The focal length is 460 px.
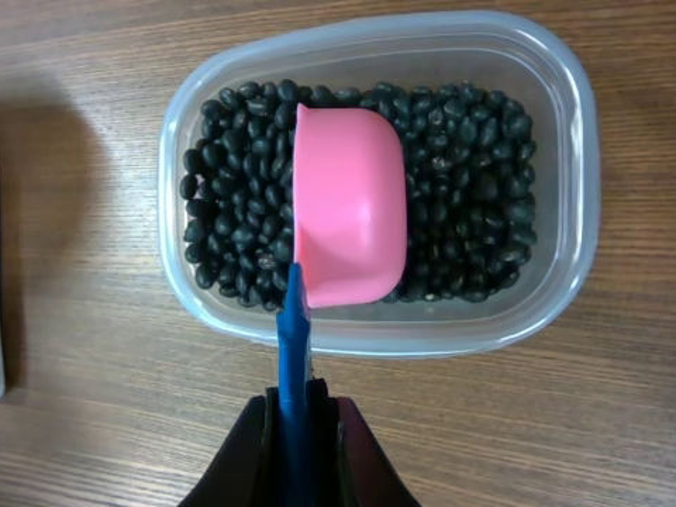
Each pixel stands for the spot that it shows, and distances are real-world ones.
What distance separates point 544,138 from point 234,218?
0.12 meters

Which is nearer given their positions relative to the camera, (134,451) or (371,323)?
(371,323)

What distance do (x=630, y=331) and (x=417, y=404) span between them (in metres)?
0.10

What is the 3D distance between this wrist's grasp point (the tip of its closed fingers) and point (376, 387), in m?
0.15

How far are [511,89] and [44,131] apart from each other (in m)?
0.28

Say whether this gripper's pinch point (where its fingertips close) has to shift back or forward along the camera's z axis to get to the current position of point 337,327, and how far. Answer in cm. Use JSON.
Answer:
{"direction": "forward", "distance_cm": 7.9}

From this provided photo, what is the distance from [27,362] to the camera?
0.29 m

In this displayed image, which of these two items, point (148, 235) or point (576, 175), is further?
point (148, 235)

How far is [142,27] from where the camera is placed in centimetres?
26.7

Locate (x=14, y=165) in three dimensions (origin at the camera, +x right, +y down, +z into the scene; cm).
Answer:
(-21.9, -6.0, 29.2)

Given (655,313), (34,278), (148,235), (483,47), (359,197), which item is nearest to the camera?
(359,197)

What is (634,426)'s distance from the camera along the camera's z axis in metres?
0.21

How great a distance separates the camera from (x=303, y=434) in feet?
0.25

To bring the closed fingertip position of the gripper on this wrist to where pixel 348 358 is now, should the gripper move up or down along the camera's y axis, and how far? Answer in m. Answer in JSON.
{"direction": "down", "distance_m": 0.020}

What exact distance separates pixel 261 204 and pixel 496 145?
96 mm

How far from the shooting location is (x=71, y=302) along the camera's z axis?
0.927 ft

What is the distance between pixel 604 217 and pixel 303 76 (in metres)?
0.15

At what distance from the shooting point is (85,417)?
28.2cm

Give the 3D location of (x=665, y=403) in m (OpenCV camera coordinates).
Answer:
(0.143, 0.066, 0.209)

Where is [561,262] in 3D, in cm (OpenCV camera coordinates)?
(7.3, 0.3, 15.5)

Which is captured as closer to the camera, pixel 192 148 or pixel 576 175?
pixel 576 175

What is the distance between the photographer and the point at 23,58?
11.36 inches

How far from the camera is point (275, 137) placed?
0.599ft

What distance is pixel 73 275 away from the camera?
282mm

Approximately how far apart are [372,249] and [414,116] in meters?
0.09

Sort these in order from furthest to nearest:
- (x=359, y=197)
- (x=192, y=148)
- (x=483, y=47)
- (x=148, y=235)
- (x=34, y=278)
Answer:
1. (x=34, y=278)
2. (x=148, y=235)
3. (x=192, y=148)
4. (x=483, y=47)
5. (x=359, y=197)

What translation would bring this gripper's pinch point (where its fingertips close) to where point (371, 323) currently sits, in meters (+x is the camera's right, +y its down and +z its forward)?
(0.019, -0.008, 0.079)
